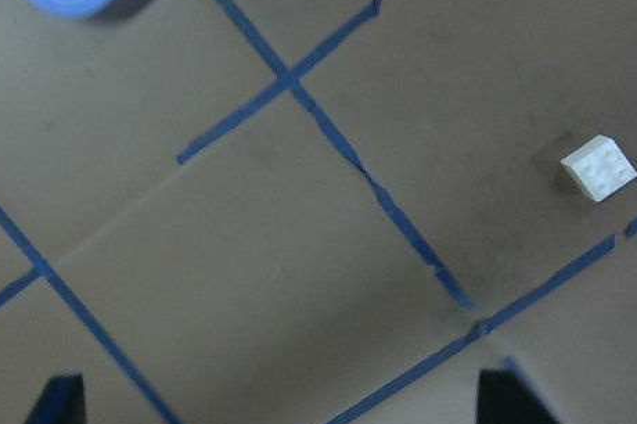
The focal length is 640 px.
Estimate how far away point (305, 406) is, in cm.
50.4
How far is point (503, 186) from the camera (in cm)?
46.0
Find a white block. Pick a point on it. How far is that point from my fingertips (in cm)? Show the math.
Where the fingertips would meet: pixel (277, 388), depth ≈ 16.0 cm
White block: pixel (601, 169), depth ≈ 43.0 cm
Forward = object depth - fingertip depth = 43.0 - 16.0 = 27.0 cm
Right of the fingertips ≈ 23.7 cm
Down from the fingertips ≈ -4.9 cm
Distance = √(forward² + right² + down²) = √(27.0² + 23.7² + (-4.9)²) = 36.3 cm
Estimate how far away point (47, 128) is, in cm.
48.2
